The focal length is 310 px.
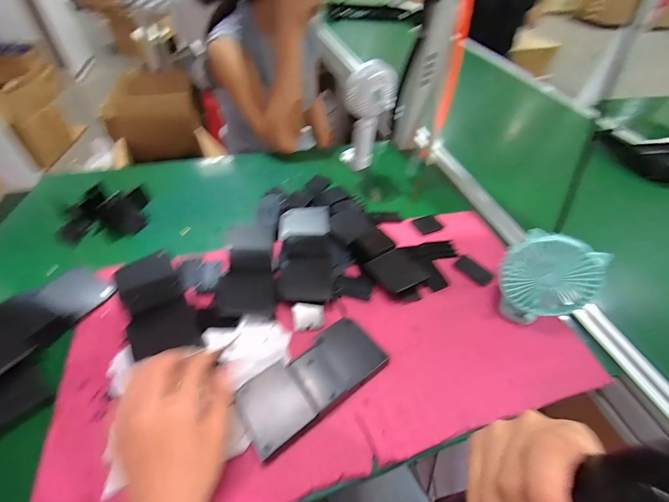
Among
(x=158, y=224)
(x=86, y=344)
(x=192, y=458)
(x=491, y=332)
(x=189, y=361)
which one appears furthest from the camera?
(x=158, y=224)

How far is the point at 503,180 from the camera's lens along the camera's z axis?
5.241 feet

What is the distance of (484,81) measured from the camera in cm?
137.6

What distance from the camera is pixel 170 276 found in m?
0.41

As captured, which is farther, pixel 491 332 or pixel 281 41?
pixel 281 41

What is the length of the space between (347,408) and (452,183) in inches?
20.45

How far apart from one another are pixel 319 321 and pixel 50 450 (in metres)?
0.28

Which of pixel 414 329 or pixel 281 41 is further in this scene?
pixel 281 41

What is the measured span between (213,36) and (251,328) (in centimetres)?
64.2

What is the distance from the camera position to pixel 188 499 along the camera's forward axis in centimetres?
21.9

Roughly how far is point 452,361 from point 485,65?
4.728 ft

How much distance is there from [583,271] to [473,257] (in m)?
0.15

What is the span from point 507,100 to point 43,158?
2.23 metres

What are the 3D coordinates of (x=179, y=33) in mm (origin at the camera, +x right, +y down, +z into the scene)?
(-738, -1037, 1462)

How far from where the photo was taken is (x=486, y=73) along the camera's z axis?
4.420 ft

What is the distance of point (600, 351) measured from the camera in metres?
0.41

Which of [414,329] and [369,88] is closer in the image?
[414,329]

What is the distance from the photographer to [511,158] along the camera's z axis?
146.5 cm

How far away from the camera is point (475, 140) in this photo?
1.62 meters

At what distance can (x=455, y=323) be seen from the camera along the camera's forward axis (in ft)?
1.35

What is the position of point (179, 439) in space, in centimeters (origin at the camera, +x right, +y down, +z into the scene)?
(-11.6, 14.1, 22.9)

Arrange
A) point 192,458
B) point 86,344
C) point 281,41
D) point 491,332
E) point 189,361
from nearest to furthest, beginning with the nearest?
point 192,458 → point 189,361 → point 86,344 → point 491,332 → point 281,41

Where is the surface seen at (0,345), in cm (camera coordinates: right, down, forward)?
(-35.7, 10.1, 32.7)
